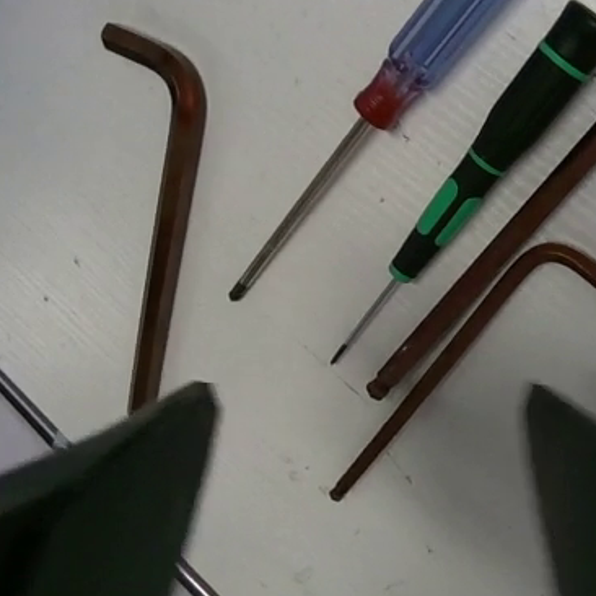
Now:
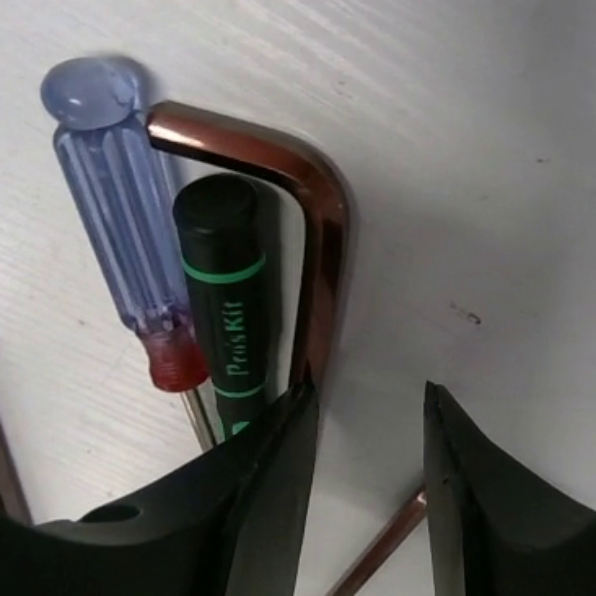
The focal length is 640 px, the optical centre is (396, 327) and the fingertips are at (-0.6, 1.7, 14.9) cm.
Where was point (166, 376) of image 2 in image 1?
[369, 103]
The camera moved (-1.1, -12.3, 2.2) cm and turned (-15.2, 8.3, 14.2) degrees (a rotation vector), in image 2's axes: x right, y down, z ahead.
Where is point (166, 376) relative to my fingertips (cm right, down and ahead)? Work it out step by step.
Same point in image 1: (369, 103)
Lens distortion: small
Without the rotation = (369, 103) rotated by (15.2, -8.3, -14.2) degrees = (177, -91)
Parallax in y = -91 - 376 = -467 px
Pixels from centre = -91 - 327 = -418 px
Depth = (focal length × move down - pixels from centre × move ahead) / parallax = (640 × (-12.3) - (-418) × 2.2) / (-467) = (-7872 - (-919.6)) / (-467) = -6952.4 / (-467) = 14.9 cm
Right of the camera = (x - centre x) × depth / focal length = (166 - 396) × 14.9 / 640 = -5.4 cm
Down from the camera = (y - centre y) × depth / focal length = (376 - 327) × 14.9 / 640 = 1.1 cm
Offset = (right, down, depth) - fingertips = (-5.4, 1.1, 14.9) - (-0.6, 1.7, 14.9) = (-4.8, -0.6, 0.0) cm
Between the fingers? maybe
